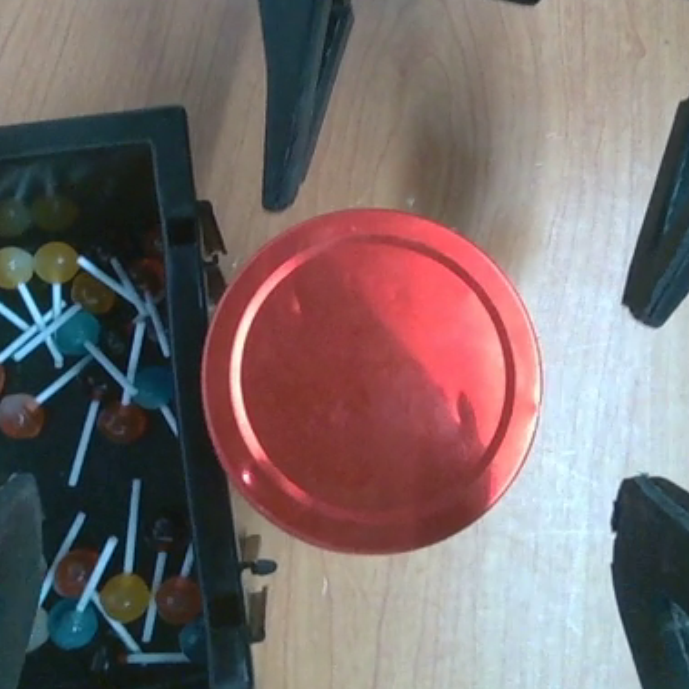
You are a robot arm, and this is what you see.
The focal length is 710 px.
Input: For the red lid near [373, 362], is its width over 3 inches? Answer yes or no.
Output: no
